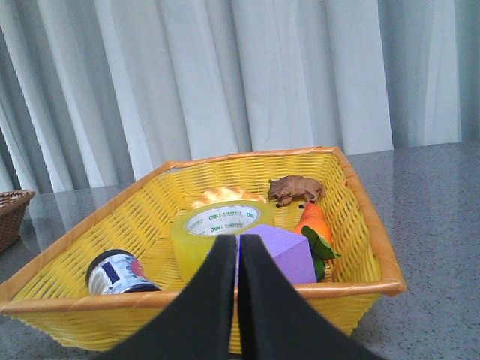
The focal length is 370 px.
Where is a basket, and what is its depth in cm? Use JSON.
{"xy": [166, 193], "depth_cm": 55.2}
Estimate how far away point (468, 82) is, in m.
0.70
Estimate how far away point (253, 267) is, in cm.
9.0
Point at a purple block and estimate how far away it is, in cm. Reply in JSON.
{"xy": [289, 249], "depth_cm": 27.6}
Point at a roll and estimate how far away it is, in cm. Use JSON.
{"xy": [196, 229], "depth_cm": 40.7}
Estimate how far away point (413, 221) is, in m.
0.44
